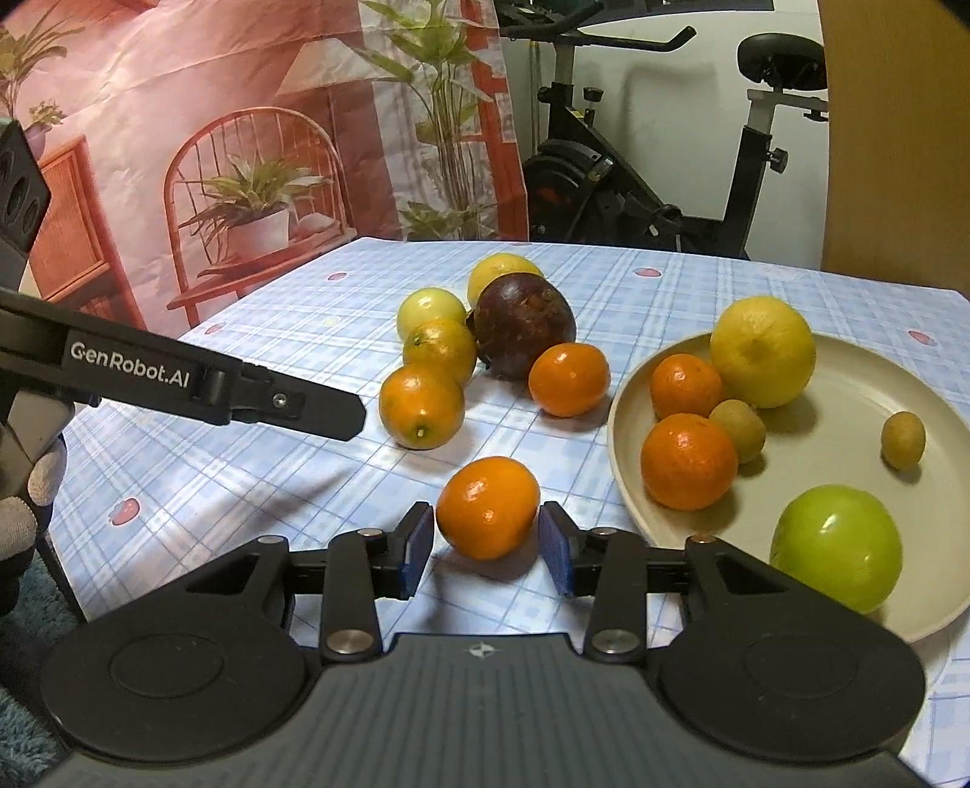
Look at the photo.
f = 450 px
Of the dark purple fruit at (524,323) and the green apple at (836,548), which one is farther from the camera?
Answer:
the dark purple fruit
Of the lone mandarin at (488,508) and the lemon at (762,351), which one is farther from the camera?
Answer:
the lemon
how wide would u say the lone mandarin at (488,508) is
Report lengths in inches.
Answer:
about 1.4 inches
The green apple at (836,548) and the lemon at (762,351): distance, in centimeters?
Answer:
about 10.4 centimeters
